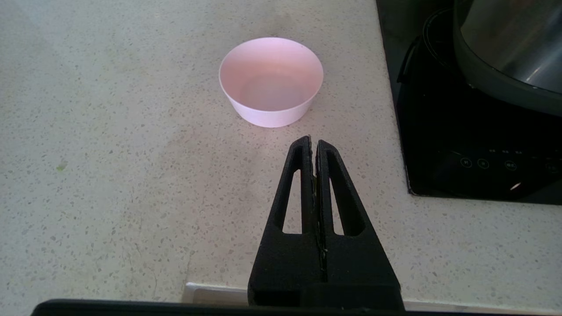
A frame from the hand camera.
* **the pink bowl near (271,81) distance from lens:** 0.386 m.
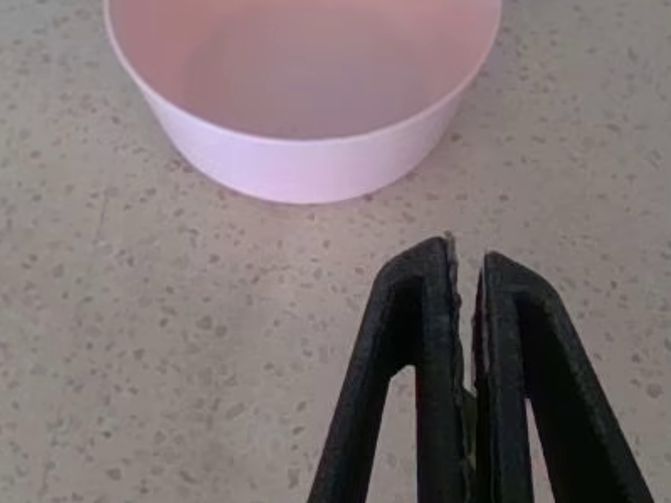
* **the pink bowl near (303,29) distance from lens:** 0.395 m.
